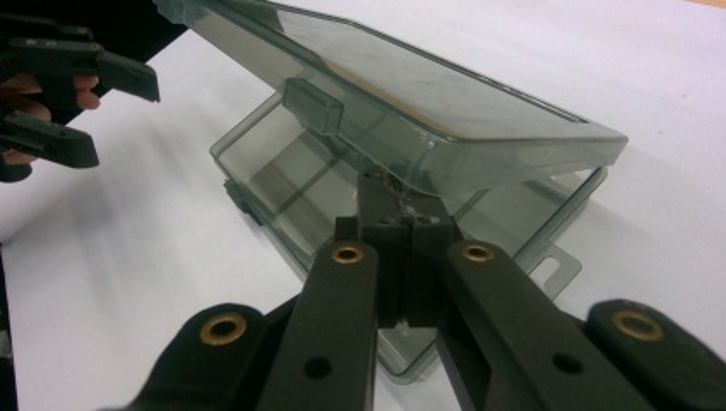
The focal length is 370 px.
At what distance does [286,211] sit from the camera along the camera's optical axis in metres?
0.257

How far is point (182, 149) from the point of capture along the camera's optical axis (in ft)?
1.107

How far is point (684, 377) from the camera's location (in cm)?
4.9

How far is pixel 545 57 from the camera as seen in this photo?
9.97 inches

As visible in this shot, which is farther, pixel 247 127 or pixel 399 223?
pixel 247 127

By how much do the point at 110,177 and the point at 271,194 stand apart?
197 mm

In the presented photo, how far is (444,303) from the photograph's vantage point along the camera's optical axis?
81mm

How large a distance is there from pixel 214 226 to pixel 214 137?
9.6 centimetres

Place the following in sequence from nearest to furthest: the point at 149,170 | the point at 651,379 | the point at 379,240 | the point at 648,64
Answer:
the point at 651,379, the point at 379,240, the point at 648,64, the point at 149,170

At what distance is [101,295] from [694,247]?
1.208 ft

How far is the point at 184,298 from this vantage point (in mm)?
250

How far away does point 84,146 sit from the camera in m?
0.200

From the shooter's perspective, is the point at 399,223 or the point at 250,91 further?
the point at 250,91

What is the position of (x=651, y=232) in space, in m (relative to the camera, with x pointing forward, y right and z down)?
(0.178, 0.139, 0.013)

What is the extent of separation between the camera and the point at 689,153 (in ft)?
0.624

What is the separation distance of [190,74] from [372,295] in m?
0.417

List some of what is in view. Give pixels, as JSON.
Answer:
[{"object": "box lid", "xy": [428, 103]}]

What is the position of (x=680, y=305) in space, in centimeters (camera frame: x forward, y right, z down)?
(15.9, 13.7, 4.3)
